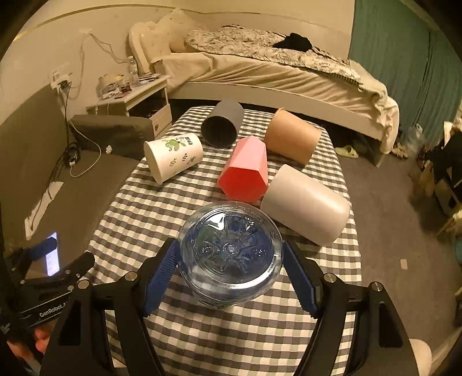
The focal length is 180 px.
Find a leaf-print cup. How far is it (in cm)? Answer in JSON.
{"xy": [173, 156], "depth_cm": 24.0}
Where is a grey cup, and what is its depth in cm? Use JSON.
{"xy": [222, 124], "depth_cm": 30.4}
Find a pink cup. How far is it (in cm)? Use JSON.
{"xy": [245, 171], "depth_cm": 21.4}
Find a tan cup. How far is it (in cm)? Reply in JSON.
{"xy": [292, 138], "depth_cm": 27.2}
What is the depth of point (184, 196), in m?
0.26
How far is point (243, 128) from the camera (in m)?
0.39
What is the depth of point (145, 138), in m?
0.60
